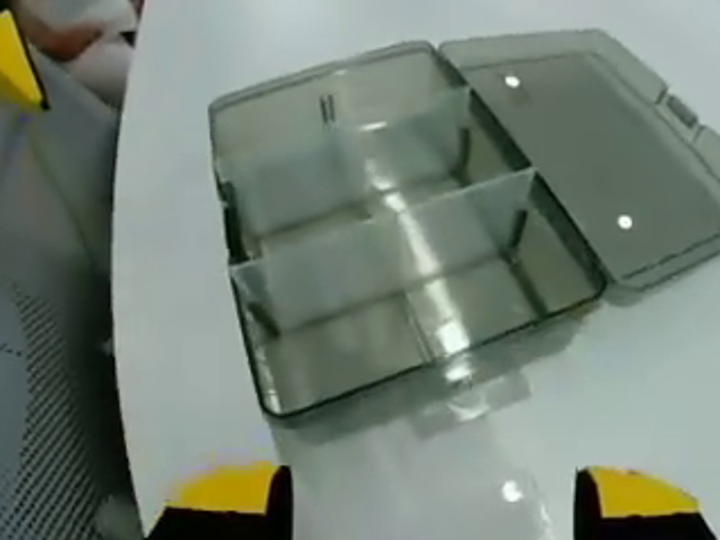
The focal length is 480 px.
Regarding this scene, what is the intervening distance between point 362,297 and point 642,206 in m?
0.125

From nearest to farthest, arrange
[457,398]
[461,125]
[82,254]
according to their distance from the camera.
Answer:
[457,398] → [461,125] → [82,254]

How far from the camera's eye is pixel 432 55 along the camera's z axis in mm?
226

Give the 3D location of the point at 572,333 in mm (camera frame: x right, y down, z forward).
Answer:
(86, 26, 180)

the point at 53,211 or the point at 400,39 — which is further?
the point at 400,39

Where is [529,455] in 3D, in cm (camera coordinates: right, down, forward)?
(6.0, 6.9, 15.8)

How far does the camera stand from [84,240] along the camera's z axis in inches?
10.52

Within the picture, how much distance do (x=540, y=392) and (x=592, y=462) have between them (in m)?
0.035

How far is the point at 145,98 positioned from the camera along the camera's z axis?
1.043 ft

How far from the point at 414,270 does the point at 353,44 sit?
20.0 centimetres

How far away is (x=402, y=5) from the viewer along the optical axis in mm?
337

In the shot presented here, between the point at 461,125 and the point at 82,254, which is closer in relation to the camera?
the point at 461,125

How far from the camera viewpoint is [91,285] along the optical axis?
0.257 metres

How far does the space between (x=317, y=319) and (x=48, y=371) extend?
141 mm

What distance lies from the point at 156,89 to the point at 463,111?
0.246 metres

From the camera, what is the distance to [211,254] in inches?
8.98

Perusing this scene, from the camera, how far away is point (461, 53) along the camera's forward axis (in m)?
0.232

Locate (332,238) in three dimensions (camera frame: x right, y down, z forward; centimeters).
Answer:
(-0.9, -1.0, 15.7)

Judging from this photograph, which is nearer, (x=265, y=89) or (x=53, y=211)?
(x=265, y=89)

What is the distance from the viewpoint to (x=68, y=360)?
21.4 cm

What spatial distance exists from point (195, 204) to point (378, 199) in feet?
0.330

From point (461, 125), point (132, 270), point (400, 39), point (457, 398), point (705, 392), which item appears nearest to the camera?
point (457, 398)

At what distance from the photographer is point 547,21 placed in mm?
306
